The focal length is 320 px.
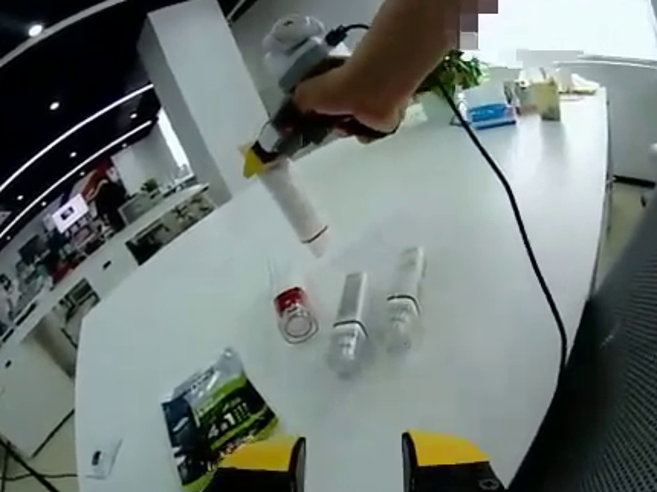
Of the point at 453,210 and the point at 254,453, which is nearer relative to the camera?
the point at 254,453

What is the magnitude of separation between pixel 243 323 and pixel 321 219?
170mm

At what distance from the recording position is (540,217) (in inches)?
13.69

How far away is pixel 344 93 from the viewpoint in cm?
26.1

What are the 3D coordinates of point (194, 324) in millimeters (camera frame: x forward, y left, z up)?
(450, 205, -114)

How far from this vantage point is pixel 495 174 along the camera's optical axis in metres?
0.503

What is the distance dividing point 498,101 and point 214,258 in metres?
0.868

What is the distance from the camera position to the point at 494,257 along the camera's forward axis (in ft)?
1.047

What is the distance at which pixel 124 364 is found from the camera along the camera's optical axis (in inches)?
17.06

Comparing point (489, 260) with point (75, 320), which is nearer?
point (489, 260)

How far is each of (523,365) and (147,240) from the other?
438.8cm

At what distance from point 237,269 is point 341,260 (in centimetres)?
21.9

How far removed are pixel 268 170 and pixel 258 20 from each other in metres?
3.611

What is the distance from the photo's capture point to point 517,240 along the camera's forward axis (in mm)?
327

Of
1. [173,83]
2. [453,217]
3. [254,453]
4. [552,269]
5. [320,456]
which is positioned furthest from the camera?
[173,83]

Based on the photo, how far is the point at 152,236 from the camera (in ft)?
12.504

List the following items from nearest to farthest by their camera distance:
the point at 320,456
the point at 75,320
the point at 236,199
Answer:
the point at 320,456, the point at 236,199, the point at 75,320

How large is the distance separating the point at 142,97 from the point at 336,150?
16.497 feet

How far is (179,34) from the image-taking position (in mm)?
2153

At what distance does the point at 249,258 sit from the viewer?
1.911 feet

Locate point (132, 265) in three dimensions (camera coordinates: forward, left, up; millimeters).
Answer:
(2090, 1468, -96)

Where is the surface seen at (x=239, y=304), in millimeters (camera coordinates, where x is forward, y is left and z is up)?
(447, 129, -82)

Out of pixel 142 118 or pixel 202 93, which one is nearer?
pixel 202 93
